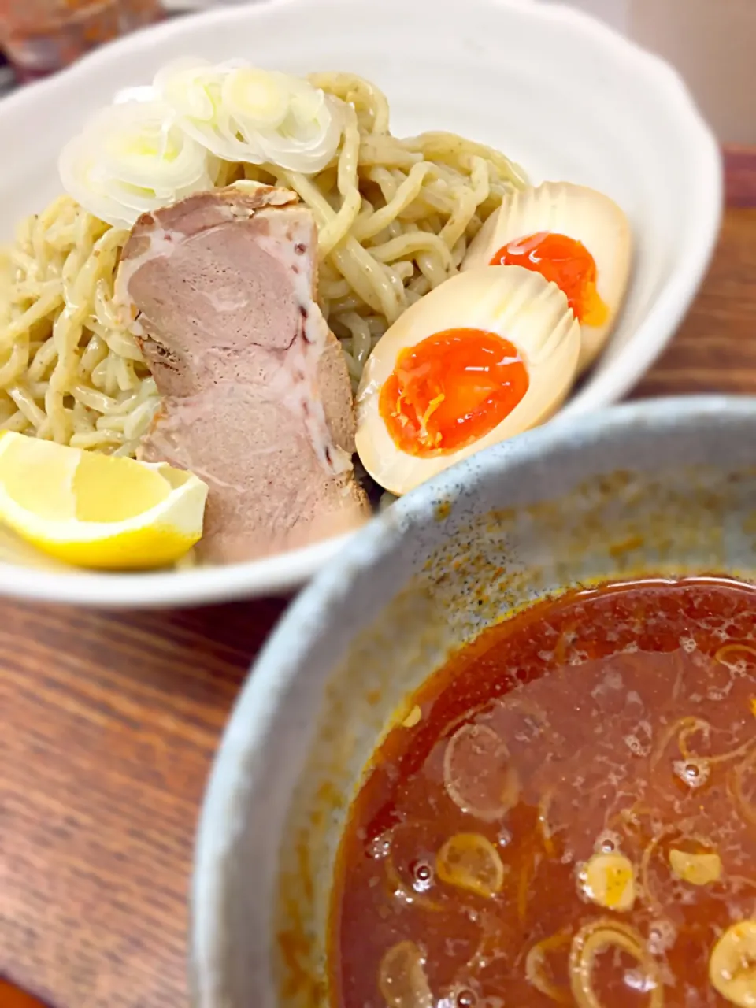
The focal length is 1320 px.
Distance of the chashu pork at pixel (243, 368) from the lens? Round it. Answer in a sentence.
Answer: I'd estimate 29 cm.
Find the real distance, not the image one, between the soft boiled egg half at pixel (464, 373) and the chashu pork at pixel (243, 368). Round it. Tell me briefly.
Answer: approx 5 cm
farther from camera: the sliced shallot in broth at pixel (479, 773) than the orange egg yolk at pixel (450, 390)? Write 1 for yes and 0 for no.
Answer: 0
Please tell me the depth of the egg white at pixel (488, 313) as seen from the camera. Round it. Tell me briefly.
Answer: Looks like 28 cm.
Are the camera and the spot at (526, 224) less than 50 cm apart? Write 1 for yes and 0 for no.
Answer: 1
does the camera sit more than 37 cm from the soft boiled egg half at pixel (464, 373)
Write 1 for yes and 0 for no.
Answer: 0
